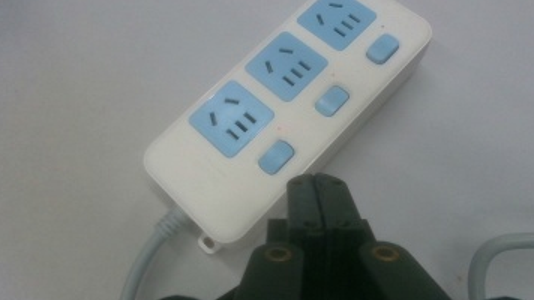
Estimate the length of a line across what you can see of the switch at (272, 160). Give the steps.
Real span ≈ 1.8 cm
Opposite edges: (263, 170), (289, 145)
Span in pixels = sqrt((289 - 263)^2 + (170 - 145)^2) = 36 px
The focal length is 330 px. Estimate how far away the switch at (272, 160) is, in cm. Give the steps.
Distance from the camera = focal length * real span / span in pixels = 330 * 1.8 / 36 = 16.5 cm
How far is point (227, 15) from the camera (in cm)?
22.7
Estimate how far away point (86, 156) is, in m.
0.202
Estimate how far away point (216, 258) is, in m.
0.179
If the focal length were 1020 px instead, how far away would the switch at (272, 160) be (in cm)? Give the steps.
Distance from the camera = focal length * real span / span in pixels = 1020 * 1.8 / 36 = 51.0 cm
